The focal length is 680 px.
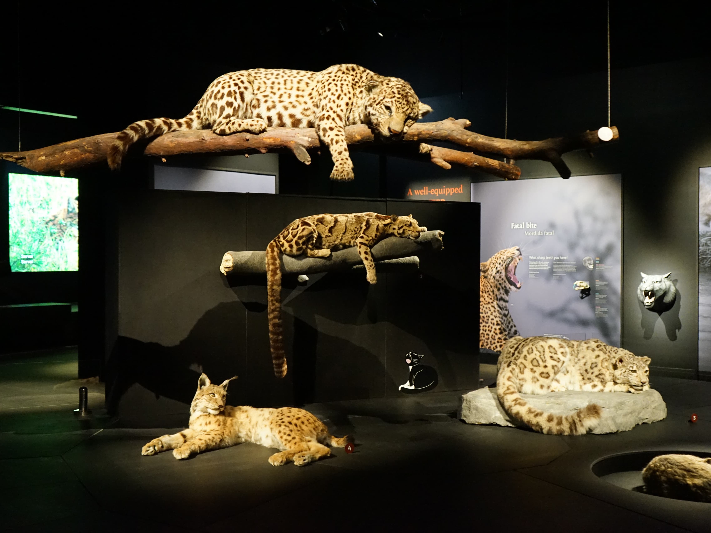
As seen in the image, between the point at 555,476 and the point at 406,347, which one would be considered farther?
the point at 406,347

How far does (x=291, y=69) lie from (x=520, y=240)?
3.66 metres

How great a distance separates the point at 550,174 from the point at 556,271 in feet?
4.07

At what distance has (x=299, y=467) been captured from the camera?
449cm

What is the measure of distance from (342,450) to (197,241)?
2314 millimetres

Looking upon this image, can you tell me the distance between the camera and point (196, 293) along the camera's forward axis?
6.03 m

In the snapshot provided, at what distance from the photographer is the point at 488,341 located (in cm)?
914

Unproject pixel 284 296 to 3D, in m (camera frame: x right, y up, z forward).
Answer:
(-0.67, -0.28, 6.43)

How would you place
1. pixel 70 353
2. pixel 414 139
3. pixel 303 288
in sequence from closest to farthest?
1. pixel 414 139
2. pixel 303 288
3. pixel 70 353

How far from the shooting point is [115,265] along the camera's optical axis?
5.88 metres

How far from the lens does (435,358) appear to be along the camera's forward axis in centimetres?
722

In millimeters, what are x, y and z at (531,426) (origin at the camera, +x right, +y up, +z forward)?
(1393, -1264, 5422)

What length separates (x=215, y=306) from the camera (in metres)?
6.10

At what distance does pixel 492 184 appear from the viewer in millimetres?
9198

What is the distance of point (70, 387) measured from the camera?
7.42 metres

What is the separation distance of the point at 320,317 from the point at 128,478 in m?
2.71

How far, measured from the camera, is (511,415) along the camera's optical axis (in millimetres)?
5550

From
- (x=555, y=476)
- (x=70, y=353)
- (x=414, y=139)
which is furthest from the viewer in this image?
(x=70, y=353)

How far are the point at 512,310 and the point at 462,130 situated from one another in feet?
13.2

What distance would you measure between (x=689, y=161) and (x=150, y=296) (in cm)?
622

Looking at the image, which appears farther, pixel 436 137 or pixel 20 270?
pixel 20 270

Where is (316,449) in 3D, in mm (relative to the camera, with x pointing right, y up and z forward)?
(-268, -1245, 4651)

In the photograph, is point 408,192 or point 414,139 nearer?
point 414,139
